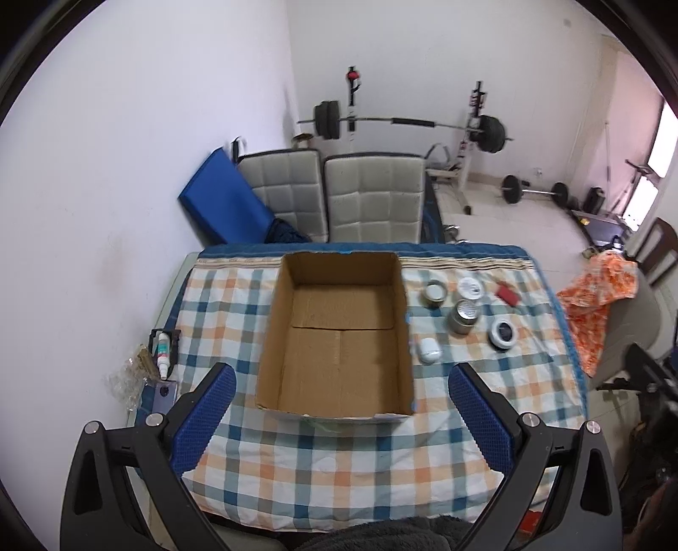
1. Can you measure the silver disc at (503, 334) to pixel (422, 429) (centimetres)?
about 28.5 cm
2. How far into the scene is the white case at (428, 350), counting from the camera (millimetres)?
about 515 mm
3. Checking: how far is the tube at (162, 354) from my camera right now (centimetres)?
about 51.6 cm
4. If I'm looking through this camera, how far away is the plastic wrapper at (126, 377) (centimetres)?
about 46.1 cm
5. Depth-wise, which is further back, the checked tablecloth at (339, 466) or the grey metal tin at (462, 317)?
the grey metal tin
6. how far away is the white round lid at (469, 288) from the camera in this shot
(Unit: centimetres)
about 57.6 cm
